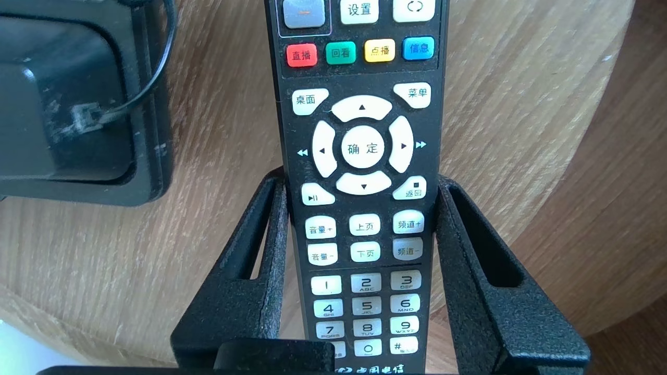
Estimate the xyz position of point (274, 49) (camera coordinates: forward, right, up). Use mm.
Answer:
(89, -16, 38)

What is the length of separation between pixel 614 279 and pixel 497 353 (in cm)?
25.7

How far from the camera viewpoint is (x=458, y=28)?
0.353ft

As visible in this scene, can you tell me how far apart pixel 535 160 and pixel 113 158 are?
0.457 ft

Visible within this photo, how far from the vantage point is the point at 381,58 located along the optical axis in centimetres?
9.0

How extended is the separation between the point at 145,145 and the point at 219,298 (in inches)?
2.37

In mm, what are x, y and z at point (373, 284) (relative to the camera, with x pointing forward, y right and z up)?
(114, 13, -31)

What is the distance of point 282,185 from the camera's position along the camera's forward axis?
0.106 m

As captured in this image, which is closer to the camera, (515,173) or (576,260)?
(515,173)

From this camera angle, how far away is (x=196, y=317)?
2.68 inches

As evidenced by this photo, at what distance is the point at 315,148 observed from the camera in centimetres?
9.8

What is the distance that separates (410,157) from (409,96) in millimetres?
17

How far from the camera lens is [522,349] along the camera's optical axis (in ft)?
0.201

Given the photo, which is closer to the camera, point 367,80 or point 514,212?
point 367,80

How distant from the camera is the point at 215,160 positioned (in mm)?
139

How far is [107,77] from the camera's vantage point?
0.297 feet

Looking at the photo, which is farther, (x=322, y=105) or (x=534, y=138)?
(x=534, y=138)
